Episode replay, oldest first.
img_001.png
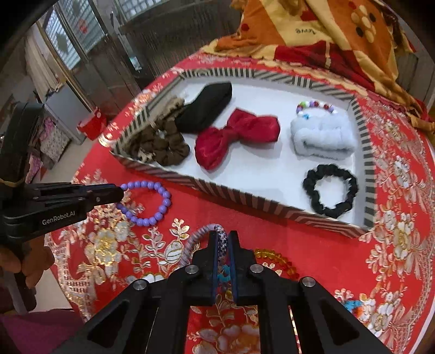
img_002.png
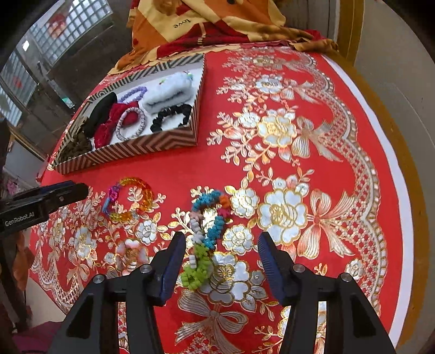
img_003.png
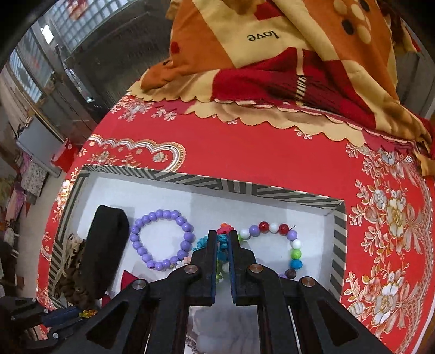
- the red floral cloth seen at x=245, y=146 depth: 19.7 centimetres
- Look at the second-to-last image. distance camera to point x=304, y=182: 15.9 centimetres
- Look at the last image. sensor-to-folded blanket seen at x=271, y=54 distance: 20.9 centimetres
